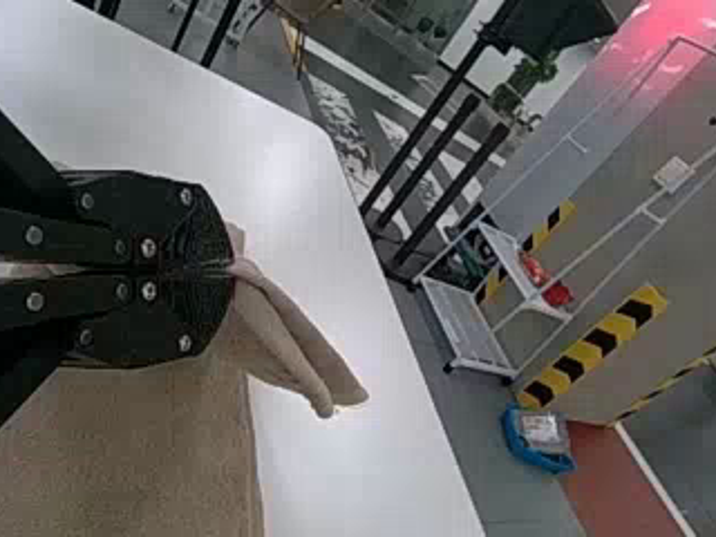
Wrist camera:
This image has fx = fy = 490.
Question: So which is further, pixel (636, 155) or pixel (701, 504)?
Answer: Pixel (701, 504).

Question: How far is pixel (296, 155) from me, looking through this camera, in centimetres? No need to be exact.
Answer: 79 cm.

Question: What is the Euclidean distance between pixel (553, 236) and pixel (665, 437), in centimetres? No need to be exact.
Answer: 171 cm.

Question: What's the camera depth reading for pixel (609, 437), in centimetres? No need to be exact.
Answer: 252 cm.

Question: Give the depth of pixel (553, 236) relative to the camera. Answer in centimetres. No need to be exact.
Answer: 235 cm.

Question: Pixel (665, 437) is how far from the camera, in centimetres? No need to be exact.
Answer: 296 cm.

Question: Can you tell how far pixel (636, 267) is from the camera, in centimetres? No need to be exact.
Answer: 193 cm.

